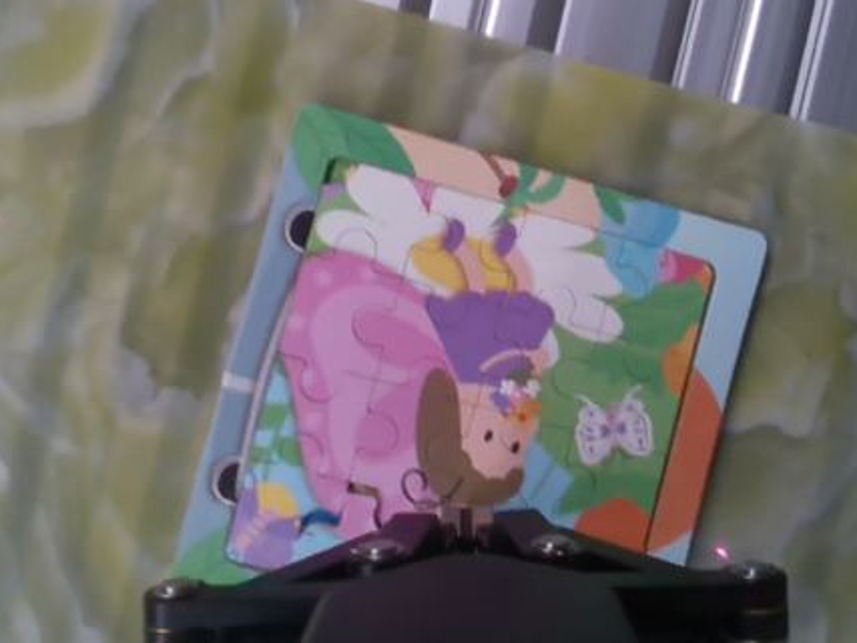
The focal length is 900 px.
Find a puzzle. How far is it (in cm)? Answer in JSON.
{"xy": [492, 328], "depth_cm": 27.6}
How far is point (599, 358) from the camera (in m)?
0.28
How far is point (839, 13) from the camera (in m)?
0.29
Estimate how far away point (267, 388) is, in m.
0.27
